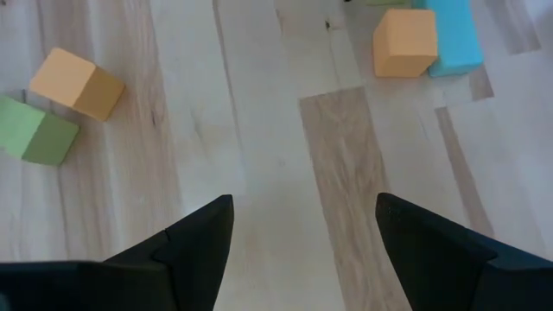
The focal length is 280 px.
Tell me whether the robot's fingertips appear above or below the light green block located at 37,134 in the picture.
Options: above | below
below
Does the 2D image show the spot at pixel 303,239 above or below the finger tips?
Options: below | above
below
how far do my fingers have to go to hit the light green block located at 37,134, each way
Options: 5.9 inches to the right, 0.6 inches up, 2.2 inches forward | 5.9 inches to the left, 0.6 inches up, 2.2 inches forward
5.9 inches to the left, 0.6 inches up, 2.2 inches forward
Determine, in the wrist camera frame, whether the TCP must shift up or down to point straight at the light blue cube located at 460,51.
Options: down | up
up
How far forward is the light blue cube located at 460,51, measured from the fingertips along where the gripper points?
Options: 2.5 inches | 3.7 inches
3.7 inches
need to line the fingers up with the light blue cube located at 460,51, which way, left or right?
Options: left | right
right
